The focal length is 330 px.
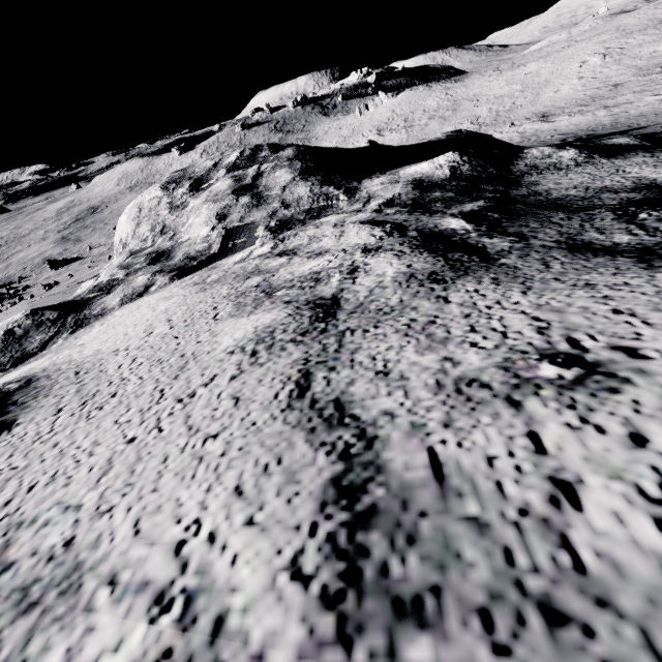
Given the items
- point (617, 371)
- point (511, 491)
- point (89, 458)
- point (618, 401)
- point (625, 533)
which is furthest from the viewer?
point (89, 458)

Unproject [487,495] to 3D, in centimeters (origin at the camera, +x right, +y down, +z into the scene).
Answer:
(31, 33, 66)

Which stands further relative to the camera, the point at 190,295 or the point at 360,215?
the point at 360,215

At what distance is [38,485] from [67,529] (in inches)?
11.5

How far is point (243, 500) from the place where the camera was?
0.79 m

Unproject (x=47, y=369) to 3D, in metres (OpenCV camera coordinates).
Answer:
(-1.69, 0.23, 1.97)

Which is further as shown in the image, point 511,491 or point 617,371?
point 617,371

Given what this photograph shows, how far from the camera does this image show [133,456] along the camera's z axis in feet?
3.43

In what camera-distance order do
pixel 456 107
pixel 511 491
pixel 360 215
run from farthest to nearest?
pixel 456 107
pixel 360 215
pixel 511 491

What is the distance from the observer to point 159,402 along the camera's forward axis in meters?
1.27

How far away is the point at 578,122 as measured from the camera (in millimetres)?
27109

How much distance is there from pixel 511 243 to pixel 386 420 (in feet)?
4.58

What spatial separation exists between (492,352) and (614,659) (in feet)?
2.37

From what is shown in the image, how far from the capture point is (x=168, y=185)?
19.2 ft

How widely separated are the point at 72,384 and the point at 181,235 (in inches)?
141

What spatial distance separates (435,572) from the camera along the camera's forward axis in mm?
570

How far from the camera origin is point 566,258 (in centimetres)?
155

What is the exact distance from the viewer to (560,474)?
2.17 ft

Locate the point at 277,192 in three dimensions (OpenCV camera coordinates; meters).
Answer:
(-0.73, -1.90, 4.56)

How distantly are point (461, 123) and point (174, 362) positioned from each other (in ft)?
185

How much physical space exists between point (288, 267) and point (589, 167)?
3017 millimetres

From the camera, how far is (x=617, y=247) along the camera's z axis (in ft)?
5.10

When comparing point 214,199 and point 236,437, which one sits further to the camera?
point 214,199
